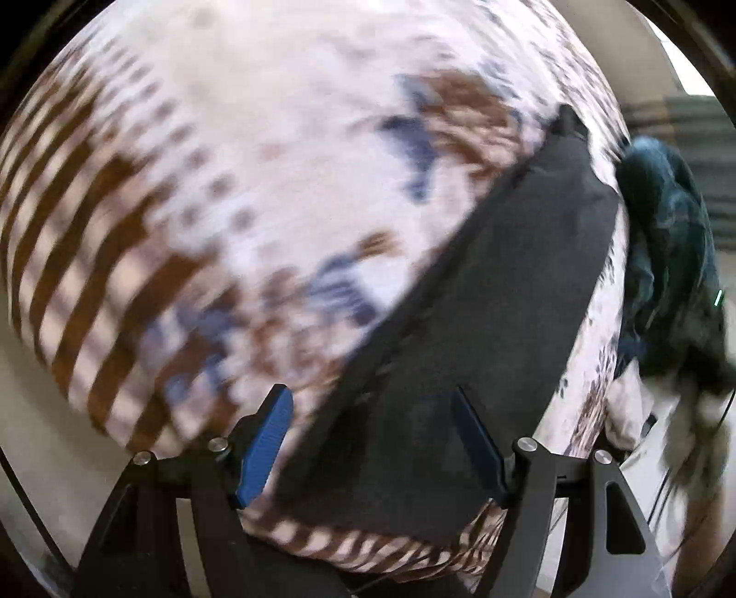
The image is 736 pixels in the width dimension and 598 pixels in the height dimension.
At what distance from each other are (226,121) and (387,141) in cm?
10.0

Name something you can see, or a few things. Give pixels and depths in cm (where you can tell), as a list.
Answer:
- patterned cloth [230, 161]: 11.4 cm
- dark garment [483, 322]

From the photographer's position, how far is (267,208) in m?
0.127

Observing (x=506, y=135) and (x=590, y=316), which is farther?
(x=590, y=316)

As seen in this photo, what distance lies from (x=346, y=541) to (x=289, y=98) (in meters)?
0.304

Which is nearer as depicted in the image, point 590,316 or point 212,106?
point 212,106

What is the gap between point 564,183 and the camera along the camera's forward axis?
0.258 metres

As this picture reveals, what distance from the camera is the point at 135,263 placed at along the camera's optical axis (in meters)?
0.097

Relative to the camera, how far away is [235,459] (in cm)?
6.6

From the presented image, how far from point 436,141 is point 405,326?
137mm

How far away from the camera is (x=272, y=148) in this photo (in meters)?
0.124

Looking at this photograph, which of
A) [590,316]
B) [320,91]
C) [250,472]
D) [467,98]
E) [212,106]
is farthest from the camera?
[590,316]

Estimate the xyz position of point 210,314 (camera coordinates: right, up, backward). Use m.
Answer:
(-0.075, -0.002, -0.118)

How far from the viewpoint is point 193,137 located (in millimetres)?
102

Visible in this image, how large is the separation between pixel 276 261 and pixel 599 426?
2.705ft

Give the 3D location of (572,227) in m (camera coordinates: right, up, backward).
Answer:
(0.238, 0.097, -0.262)

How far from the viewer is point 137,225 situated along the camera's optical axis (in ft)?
0.314

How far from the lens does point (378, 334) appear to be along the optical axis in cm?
16.3
